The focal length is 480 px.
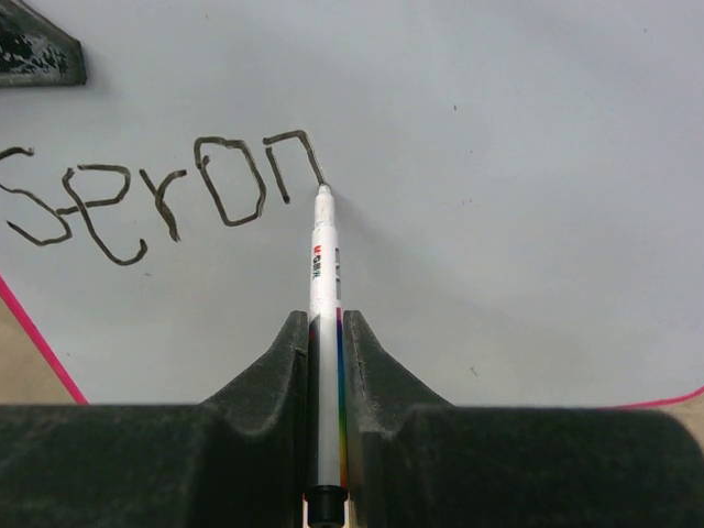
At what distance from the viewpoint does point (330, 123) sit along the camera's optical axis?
18.4 cm

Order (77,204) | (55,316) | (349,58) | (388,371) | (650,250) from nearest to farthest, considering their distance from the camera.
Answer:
(388,371)
(349,58)
(77,204)
(55,316)
(650,250)

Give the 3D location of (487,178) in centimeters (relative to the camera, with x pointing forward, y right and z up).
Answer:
(20.9, 5.8, 3.7)

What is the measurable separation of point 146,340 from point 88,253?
2.33 inches

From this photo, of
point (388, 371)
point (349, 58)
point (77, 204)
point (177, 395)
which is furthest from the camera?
point (177, 395)

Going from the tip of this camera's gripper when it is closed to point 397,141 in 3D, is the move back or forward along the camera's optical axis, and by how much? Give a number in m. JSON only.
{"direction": "forward", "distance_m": 0.043}

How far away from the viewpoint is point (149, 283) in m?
0.222

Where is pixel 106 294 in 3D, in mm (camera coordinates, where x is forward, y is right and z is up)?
(222, -117, -14)

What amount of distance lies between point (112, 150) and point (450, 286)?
0.549 feet

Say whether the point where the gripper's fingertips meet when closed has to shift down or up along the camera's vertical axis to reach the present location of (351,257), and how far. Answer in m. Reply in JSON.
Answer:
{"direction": "up", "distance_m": 0.021}

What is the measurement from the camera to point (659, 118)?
20.2 cm

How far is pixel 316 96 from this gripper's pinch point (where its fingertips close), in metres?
0.084

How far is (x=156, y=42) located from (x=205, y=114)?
0.028 metres

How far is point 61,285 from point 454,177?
0.186 metres

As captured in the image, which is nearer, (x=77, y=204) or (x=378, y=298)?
(x=77, y=204)

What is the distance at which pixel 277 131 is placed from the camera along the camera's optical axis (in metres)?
0.183

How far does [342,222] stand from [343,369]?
4.82 inches

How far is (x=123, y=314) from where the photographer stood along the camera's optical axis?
0.760 ft

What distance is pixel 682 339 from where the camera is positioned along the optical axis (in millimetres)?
307

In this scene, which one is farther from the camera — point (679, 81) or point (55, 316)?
point (55, 316)

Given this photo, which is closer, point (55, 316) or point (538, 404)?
point (55, 316)

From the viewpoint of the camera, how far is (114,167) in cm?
18.3

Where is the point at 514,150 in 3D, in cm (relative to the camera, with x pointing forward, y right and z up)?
(20.2, 6.7, 4.7)

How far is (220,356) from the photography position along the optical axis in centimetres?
26.0

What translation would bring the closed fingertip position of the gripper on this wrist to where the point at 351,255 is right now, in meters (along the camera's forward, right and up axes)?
(0.078, 0.007, 0.022)

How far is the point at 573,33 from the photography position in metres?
0.175

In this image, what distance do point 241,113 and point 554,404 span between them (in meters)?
0.287
